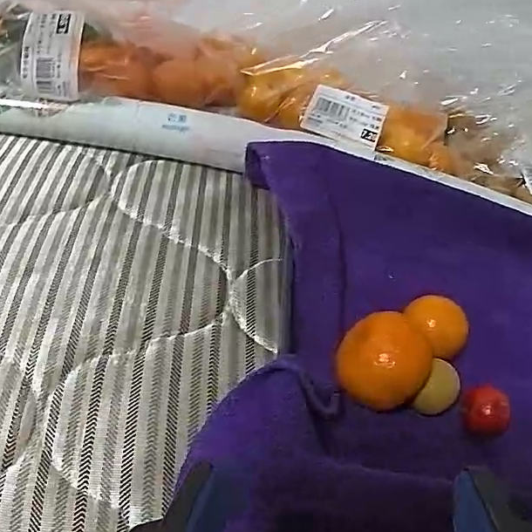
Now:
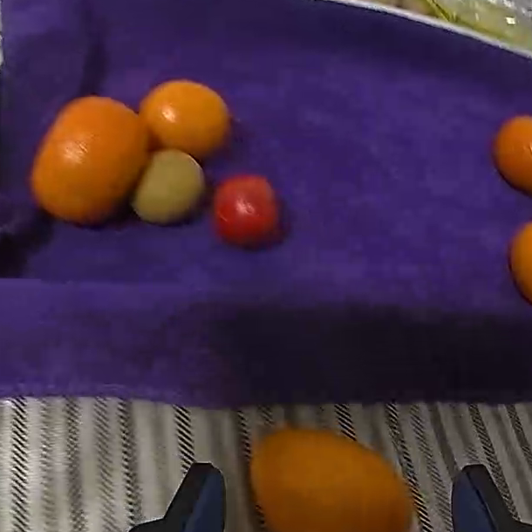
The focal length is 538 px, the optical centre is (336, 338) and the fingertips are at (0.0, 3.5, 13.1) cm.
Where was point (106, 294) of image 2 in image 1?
[424, 484]
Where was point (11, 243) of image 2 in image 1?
[329, 420]
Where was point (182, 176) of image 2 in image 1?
[448, 381]
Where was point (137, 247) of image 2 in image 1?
[409, 430]
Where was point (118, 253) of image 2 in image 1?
[395, 434]
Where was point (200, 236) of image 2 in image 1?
[447, 425]
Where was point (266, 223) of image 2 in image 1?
[501, 423]
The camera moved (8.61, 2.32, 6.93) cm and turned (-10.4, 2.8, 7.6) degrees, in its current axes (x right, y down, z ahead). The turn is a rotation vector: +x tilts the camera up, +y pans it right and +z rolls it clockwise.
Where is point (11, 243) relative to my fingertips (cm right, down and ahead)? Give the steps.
Same point in image 1: (329, 420)
Lens distortion: too large to triangulate
Depth by eye ≈ 14.0 cm
Right of the camera ≈ -9.8 cm
Down from the camera ≈ -2.9 cm
Offset = (right, down, depth) − fingertips = (-9.8, -2.9, 14.0) − (0.0, 3.5, 13.1) = (-9.8, -6.4, 0.9) cm
Is that point where the fingertips would close? no
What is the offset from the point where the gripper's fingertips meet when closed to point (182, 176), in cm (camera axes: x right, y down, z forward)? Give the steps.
Same point in image 1: (448, 381)
Lens distortion: significant, but it mostly cancels in the depth
Without the rotation = (448, 381) rotated by (10.4, -2.8, -7.6) degrees = (419, 270)
Shift in x = 419 − 182 = 237 px
Pixels from centre = 419 − 336 = 83 px
Depth = (focal length × move right − pixels from centre × move ahead) / shift = (538 × 8.61 − 83 × 6.93) / 237 = (4632.18 − 575.19) / 237 = 4056.99 / 237 = 17.1 cm
Right of the camera ≈ -5.2 cm
Down from the camera ≈ -5.5 cm
Offset = (right, down, depth) − fingertips = (-5.2, -5.5, 17.1) − (0.0, 3.5, 13.1) = (-5.2, -9.0, 4.0) cm
Is that point where the fingertips would close? no
